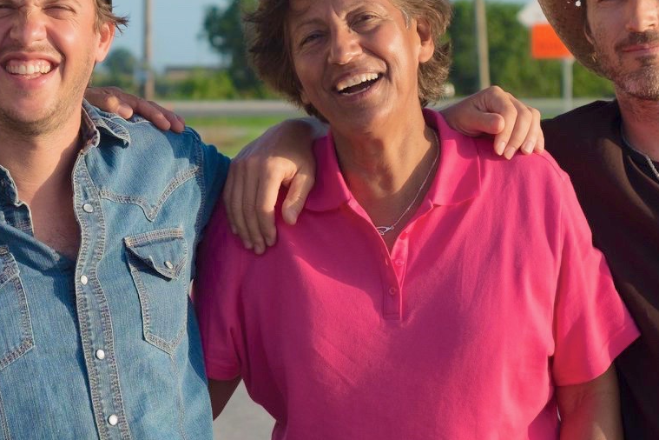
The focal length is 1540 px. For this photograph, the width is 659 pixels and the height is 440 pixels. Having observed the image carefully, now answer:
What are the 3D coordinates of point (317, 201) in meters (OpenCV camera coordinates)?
(-0.03, -0.04, 3.38)

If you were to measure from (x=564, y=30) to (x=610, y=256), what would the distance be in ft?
2.90

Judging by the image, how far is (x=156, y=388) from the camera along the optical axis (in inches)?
123

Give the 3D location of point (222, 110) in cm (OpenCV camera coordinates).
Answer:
(-320, -327, 4607)

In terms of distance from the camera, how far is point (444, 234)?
3231 mm

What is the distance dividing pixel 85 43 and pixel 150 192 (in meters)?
0.36

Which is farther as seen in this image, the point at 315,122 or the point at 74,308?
the point at 315,122

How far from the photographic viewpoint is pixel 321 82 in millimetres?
3362

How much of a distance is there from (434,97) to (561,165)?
0.37 meters

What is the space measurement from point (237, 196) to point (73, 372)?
59 cm

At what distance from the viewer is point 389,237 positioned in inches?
129

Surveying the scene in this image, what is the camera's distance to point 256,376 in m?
3.37

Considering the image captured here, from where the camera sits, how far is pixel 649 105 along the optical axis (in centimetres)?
346

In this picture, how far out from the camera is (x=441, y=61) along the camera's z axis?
3708 mm

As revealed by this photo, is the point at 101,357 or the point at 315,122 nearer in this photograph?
the point at 101,357

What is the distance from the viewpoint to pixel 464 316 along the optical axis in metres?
3.15

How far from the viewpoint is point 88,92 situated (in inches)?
148

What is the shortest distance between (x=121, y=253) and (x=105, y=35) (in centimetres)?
55

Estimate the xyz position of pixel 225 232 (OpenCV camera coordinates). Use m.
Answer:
(-0.24, 0.03, 3.47)

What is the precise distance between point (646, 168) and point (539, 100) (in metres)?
48.3
